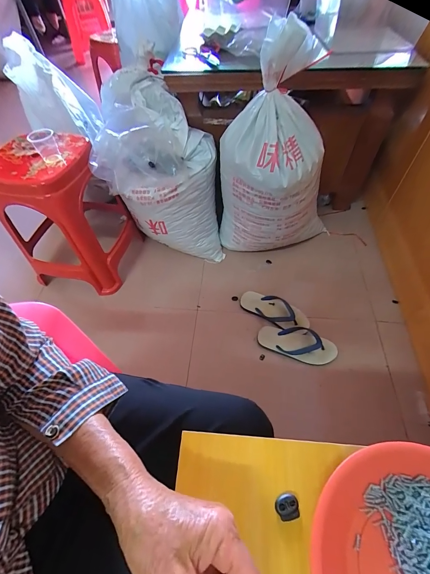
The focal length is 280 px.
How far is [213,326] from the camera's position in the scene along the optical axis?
2.993 ft

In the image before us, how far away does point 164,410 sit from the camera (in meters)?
0.389

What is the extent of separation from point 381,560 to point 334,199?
3.811ft

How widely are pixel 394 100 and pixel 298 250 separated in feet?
1.832

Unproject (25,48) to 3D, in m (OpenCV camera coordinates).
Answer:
(-0.608, -0.764, 0.881)

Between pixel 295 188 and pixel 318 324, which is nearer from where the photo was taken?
pixel 295 188

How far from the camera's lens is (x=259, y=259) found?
105.2cm

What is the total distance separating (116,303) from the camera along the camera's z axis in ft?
3.350

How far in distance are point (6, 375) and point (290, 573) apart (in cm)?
32.7

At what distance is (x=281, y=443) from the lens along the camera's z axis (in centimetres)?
29.4

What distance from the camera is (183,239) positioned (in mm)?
994

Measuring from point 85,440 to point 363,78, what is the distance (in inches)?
43.59

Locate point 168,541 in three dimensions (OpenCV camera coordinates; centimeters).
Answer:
(-3.3, 18.0, 19.4)

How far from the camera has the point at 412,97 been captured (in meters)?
0.900

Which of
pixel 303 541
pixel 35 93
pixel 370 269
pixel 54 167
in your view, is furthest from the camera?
pixel 370 269

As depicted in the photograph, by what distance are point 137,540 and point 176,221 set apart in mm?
851

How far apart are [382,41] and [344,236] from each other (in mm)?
601

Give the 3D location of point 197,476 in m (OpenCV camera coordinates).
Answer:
(-0.018, 0.193, 0.282)

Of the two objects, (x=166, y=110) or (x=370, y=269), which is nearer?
(x=166, y=110)

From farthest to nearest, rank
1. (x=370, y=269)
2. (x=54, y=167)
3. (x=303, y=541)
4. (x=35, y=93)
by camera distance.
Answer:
(x=370, y=269) > (x=35, y=93) > (x=54, y=167) > (x=303, y=541)

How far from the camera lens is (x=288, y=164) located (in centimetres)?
74.7

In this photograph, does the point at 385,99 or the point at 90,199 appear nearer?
the point at 385,99

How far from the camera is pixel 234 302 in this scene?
3.147ft
